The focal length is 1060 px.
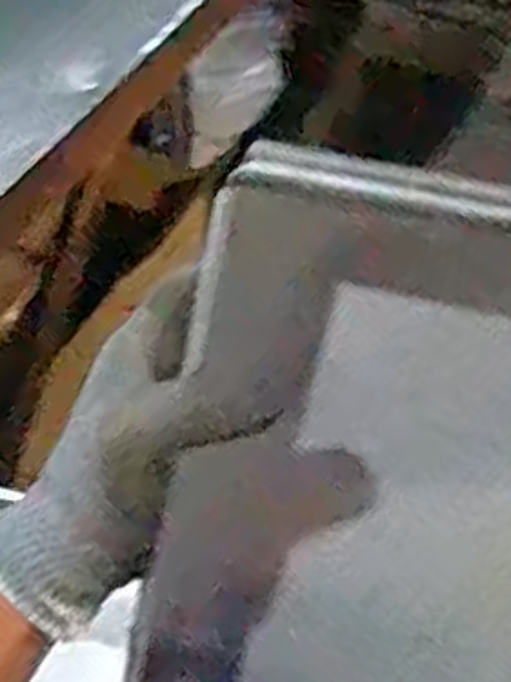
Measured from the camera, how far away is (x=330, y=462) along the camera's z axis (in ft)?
1.654

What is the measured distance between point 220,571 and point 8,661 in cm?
12.4

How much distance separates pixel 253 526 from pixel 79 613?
10.7 cm

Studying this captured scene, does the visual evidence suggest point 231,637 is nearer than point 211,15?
Yes

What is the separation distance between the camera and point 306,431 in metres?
0.498

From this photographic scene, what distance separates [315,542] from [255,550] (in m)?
0.029

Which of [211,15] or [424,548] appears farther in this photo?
[211,15]

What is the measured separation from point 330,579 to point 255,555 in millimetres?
38

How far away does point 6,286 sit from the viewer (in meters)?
1.030

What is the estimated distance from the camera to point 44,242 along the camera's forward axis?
1069mm

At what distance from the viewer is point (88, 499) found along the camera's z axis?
16.57 inches

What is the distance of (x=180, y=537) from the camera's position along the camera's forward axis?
503 millimetres

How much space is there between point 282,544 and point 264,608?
0.110 feet

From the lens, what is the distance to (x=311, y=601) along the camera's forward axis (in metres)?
0.520

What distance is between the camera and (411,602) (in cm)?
52.4

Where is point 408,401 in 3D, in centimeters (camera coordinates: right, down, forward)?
(6.8, 2.7, 49.7)

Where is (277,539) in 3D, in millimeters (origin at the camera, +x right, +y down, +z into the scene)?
(9, 94, 513)

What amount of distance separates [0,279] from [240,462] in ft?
1.953

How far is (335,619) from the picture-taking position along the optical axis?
52.2cm

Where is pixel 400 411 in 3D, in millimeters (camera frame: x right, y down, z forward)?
(65, 32, 499)
